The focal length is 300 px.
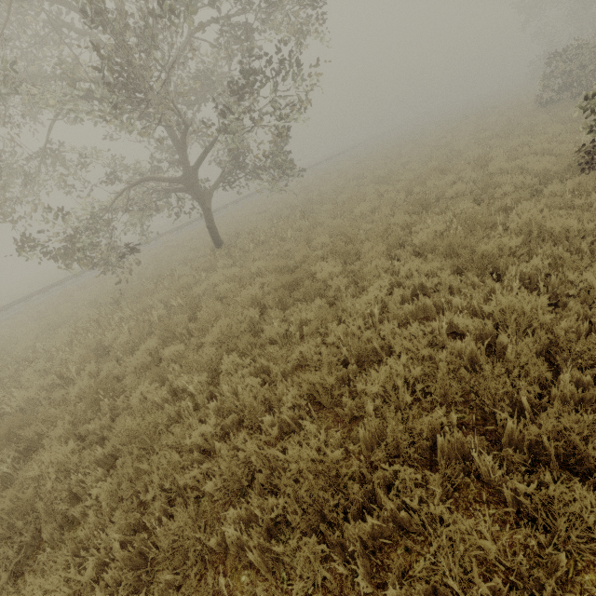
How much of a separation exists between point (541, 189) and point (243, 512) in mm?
9494

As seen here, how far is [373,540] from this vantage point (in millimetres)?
2486

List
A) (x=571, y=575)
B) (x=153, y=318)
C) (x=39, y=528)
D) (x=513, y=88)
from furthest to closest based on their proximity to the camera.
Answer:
(x=513, y=88) → (x=153, y=318) → (x=39, y=528) → (x=571, y=575)

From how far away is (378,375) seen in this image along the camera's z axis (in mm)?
3492

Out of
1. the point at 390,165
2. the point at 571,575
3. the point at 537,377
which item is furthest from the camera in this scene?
the point at 390,165

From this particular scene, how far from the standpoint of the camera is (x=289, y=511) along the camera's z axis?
271 centimetres

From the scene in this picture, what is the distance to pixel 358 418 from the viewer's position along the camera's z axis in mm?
3727

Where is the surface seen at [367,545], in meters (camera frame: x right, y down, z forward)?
(0.59, 2.11, 2.54)

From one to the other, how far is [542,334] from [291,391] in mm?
2999

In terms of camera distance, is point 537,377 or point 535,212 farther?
point 535,212

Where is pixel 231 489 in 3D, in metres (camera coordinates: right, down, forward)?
(-0.74, 2.12, 3.31)

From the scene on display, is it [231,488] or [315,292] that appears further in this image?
[315,292]

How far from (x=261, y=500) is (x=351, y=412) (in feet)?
4.71

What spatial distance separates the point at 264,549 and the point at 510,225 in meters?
6.18

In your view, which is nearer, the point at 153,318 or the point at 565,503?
the point at 565,503

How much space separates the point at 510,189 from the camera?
24.9ft

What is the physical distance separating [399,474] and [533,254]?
447cm

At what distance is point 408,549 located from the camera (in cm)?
245

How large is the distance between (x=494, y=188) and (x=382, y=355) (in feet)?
22.8

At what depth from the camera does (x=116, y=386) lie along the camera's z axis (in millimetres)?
6086

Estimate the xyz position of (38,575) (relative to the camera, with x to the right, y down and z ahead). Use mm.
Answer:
(-2667, 2849, 3064)

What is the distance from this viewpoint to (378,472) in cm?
282

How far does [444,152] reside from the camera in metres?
15.5
